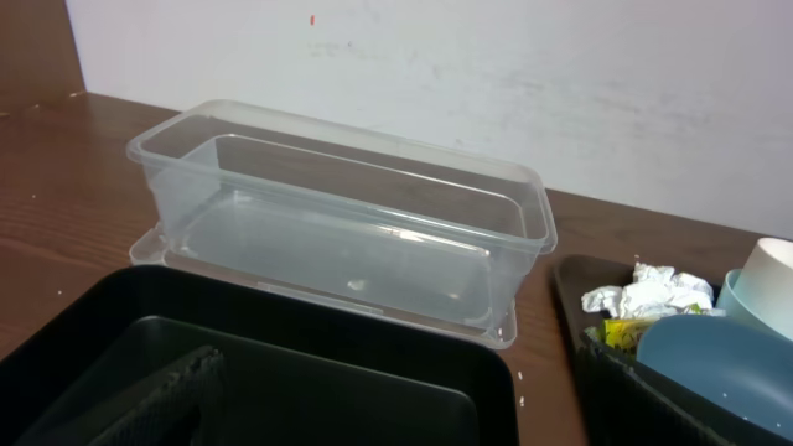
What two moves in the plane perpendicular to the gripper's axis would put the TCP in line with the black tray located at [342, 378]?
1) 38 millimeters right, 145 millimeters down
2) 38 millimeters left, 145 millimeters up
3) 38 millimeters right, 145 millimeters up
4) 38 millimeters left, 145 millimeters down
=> 4
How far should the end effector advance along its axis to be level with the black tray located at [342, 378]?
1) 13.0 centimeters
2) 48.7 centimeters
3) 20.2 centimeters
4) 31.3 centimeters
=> 1
